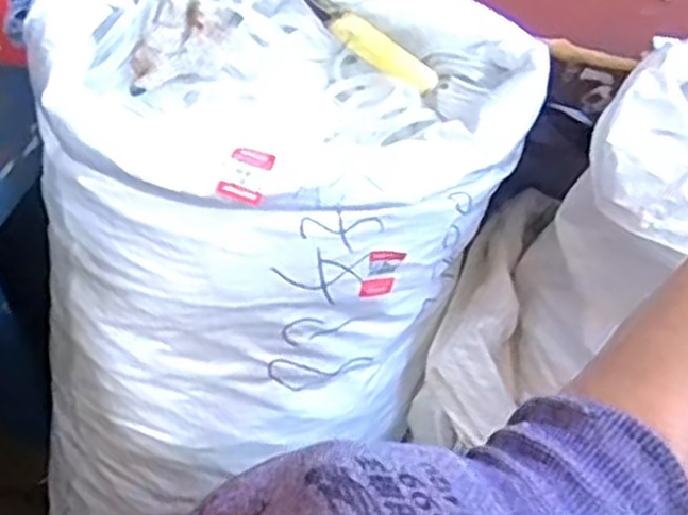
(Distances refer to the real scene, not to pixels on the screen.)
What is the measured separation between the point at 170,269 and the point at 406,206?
0.17m

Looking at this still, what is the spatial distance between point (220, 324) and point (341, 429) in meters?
0.17

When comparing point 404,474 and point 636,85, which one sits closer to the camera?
point 404,474

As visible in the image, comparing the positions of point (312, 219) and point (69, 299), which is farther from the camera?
point (69, 299)

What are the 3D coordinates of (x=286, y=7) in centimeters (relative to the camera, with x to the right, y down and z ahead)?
(-4.7, -20.2, 65.8)

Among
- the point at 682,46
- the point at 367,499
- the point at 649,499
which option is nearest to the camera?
the point at 367,499

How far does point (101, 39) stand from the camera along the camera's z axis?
2.068 feet

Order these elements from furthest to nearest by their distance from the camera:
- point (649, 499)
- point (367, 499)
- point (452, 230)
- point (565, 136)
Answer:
point (565, 136) → point (452, 230) → point (649, 499) → point (367, 499)

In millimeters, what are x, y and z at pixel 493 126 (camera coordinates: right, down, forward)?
(108, -95, 598)

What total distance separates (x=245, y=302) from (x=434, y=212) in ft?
0.49

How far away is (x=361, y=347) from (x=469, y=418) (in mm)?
119

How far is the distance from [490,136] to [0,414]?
0.59 metres

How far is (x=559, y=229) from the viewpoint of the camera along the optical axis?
2.219 ft

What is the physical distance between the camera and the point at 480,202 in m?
0.63

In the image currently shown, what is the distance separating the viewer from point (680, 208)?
0.55 metres

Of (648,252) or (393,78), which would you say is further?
(393,78)

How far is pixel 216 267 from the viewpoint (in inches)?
22.26

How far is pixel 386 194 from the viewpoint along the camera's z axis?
0.56 meters

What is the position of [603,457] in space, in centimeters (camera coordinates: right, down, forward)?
(7.5, 5.8, 24.7)

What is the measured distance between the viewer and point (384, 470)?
0.754 feet

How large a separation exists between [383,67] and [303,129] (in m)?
0.08

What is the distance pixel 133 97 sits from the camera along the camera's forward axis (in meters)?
0.62

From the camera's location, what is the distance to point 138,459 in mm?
710
